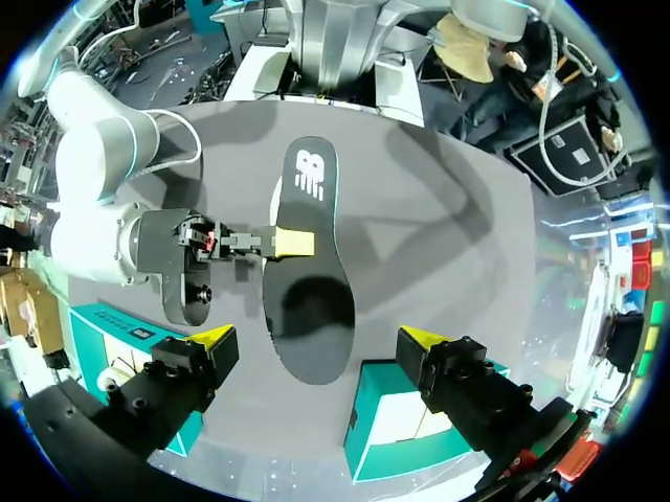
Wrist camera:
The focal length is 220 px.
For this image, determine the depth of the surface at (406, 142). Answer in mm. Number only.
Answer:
499
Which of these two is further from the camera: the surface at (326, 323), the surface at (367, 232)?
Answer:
surface at (367, 232)
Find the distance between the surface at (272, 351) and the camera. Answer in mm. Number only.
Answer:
435
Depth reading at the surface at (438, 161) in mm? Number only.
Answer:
506
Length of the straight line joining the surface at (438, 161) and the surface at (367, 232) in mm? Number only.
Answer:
291
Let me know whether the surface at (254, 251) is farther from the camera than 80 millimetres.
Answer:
Yes.
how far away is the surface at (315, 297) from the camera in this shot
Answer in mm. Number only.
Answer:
209
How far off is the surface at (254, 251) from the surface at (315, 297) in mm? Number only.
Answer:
72
